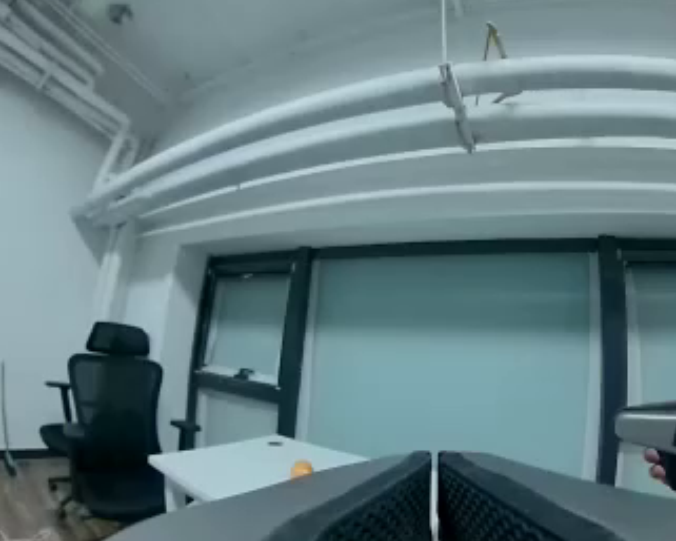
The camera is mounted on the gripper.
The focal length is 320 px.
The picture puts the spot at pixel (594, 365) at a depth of 1.09 m.
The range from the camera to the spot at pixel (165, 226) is 2.59 m.
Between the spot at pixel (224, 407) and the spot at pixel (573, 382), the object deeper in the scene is the spot at pixel (224, 407).
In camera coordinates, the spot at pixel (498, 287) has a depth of 1.44 m.
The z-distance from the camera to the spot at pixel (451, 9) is 1.60 m.
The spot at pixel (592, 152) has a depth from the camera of 0.98 m.
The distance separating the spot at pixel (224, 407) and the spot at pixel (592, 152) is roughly 2.63 m.
